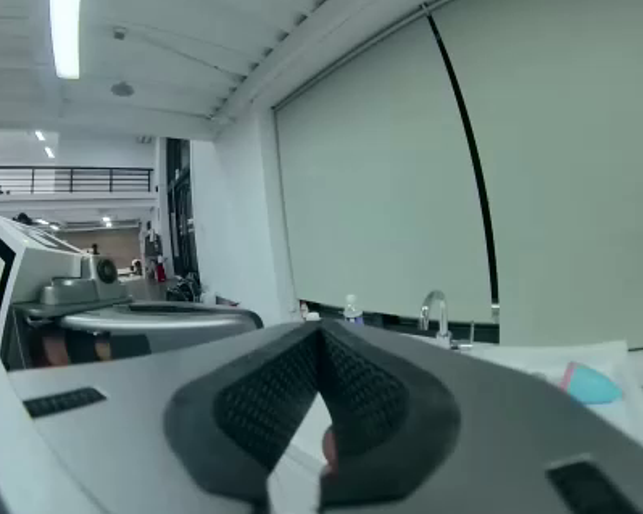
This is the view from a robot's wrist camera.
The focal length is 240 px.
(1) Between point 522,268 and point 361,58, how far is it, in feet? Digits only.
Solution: 6.0
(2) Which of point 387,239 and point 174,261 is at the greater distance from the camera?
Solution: point 174,261
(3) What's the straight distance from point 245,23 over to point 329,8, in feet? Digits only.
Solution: 2.3
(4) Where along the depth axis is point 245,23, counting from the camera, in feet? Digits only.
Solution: 4.3
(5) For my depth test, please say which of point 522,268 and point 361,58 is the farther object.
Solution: point 361,58
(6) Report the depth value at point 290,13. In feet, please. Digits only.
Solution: 4.3
